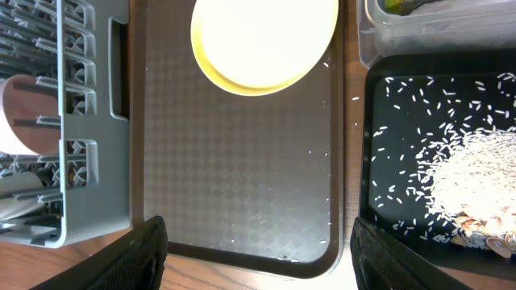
> How deep is the yellow plate at column 262, row 39 relative to the fingertips, in the gripper's pointing direction, in meters? Answer in JSON.
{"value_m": 0.278}
> lateral/vertical alignment correction for the yellow plate at column 262, row 39
Use meters. Answer in JSON. Count right and down as positive.
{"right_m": 0.007, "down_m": -0.055}
